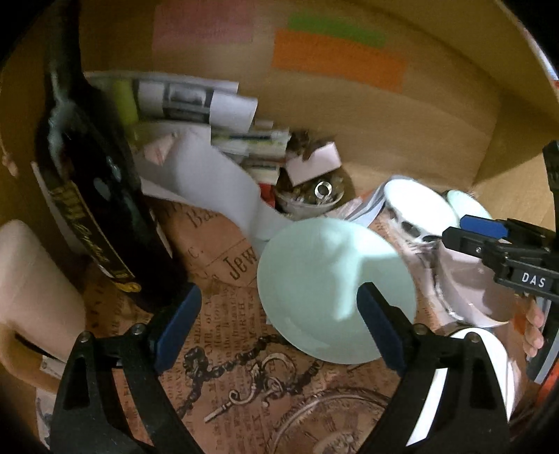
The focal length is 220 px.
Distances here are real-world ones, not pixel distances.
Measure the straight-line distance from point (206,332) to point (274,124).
290 mm
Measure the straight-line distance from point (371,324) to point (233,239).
153 mm
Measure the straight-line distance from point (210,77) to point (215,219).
211 mm
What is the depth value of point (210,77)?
238 mm
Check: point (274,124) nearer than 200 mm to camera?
no
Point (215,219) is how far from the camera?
198 mm
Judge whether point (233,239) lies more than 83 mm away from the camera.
yes
